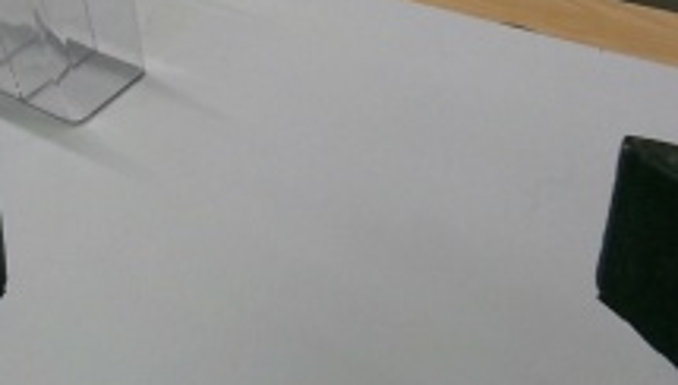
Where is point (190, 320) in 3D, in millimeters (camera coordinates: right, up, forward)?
(-57, -49, 263)

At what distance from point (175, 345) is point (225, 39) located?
20.7cm

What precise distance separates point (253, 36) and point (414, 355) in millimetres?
222

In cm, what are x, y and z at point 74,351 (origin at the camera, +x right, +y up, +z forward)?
(-9.9, -6.0, 25.1)

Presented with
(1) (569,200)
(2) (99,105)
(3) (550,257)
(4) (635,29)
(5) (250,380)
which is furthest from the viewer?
(4) (635,29)

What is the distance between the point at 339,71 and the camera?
38.0cm

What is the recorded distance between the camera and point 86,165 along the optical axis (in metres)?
0.319

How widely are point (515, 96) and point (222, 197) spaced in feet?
0.534

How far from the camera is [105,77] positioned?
34.3 cm

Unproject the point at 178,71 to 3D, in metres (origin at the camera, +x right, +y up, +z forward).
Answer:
(-0.091, 0.069, 0.376)

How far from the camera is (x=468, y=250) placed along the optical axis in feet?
0.965

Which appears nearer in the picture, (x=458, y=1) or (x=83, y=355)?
(x=83, y=355)

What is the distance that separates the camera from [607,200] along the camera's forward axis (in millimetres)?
318

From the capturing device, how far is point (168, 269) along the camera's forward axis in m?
0.279

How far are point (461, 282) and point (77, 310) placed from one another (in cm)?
15.2

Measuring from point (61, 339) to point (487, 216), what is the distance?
7.16 inches

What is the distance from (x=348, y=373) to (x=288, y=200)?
3.42 inches

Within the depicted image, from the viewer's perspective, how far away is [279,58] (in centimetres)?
38.7

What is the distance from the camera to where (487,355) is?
261 mm

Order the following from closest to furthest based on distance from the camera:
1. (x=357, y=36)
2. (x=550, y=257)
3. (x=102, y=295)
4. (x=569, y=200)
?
(x=102, y=295)
(x=550, y=257)
(x=569, y=200)
(x=357, y=36)

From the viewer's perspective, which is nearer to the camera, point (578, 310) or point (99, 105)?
point (578, 310)

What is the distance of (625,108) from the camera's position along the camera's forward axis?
1.187ft

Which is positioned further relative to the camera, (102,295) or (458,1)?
(458,1)
